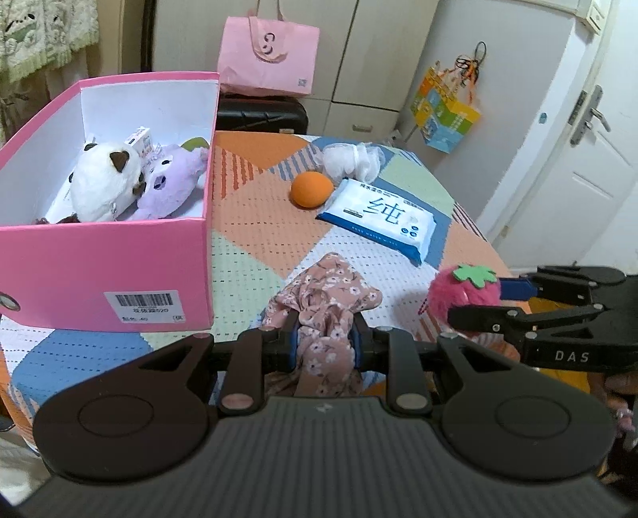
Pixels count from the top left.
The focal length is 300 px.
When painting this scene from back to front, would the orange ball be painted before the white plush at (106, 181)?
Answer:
Yes
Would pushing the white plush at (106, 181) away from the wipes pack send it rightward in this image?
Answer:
No
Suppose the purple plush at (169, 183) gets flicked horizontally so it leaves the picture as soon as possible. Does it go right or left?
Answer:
Left
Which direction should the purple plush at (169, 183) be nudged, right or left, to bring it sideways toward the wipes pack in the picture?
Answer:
Right
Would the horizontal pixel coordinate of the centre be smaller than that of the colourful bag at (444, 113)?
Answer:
Yes
